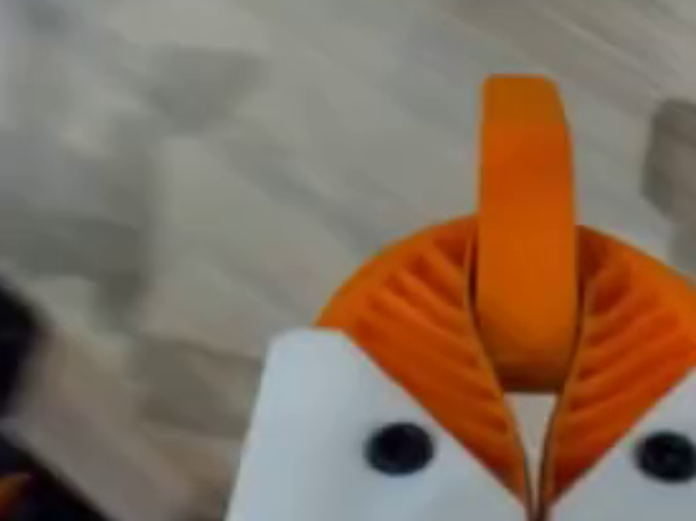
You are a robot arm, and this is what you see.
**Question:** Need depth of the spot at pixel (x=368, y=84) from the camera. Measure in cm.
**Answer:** 41 cm

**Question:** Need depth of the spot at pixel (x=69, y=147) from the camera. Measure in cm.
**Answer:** 49 cm

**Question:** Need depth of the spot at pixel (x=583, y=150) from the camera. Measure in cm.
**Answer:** 37 cm

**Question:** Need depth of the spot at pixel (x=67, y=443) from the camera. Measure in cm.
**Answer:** 52 cm

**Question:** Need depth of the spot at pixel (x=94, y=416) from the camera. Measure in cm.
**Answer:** 51 cm

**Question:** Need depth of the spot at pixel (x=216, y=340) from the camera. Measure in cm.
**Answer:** 47 cm

